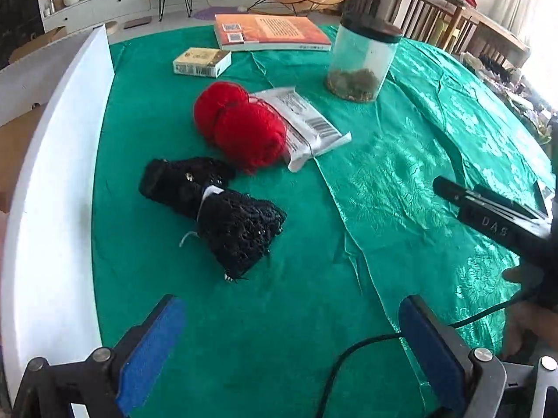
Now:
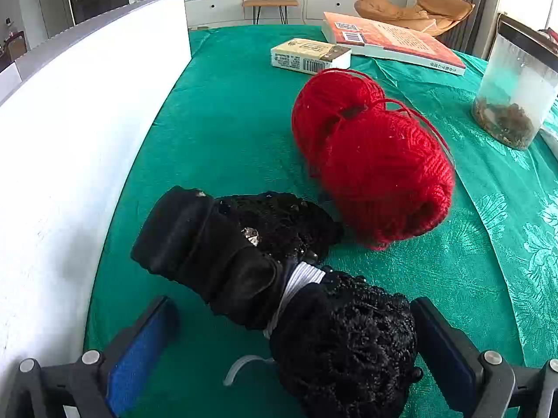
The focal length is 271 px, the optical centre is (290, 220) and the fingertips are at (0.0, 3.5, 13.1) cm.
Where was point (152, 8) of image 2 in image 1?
[88, 54]
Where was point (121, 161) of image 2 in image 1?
[90, 159]
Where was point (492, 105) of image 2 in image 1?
[346, 73]
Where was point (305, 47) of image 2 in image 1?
[196, 56]
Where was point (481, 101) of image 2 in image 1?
[334, 73]
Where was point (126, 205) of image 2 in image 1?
[99, 183]
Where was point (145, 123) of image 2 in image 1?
[96, 133]
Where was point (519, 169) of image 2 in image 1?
[359, 116]
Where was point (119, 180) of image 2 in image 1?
[91, 171]
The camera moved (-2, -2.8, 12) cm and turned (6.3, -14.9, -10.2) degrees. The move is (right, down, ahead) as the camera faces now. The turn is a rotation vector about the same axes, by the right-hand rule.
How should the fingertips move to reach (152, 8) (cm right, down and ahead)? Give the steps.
In image 1: (88, 54)
Lens distortion: too large to triangulate
Depth ≈ 14.6 cm
Right of the camera ≈ -11.2 cm
Down from the camera ≈ -17.3 cm
From the fingertips = (right, down, depth) - fingertips = (-11.2, -17.3, 14.6) - (0.0, 3.5, 13.1) = (-11.2, -20.8, 1.5) cm
Would closing now pinch that exact spot? no
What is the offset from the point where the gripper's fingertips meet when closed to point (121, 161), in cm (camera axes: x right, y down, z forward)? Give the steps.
In image 1: (90, 159)
Lens distortion: too large to triangulate
Depth ≈ 14.4 cm
Right of the camera ≈ -10.7 cm
Down from the camera ≈ -3.8 cm
From the fingertips = (right, down, depth) - fingertips = (-10.7, -3.8, 14.4) - (0.0, 3.5, 13.1) = (-10.7, -7.3, 1.3) cm
Would closing now pinch that exact spot? no
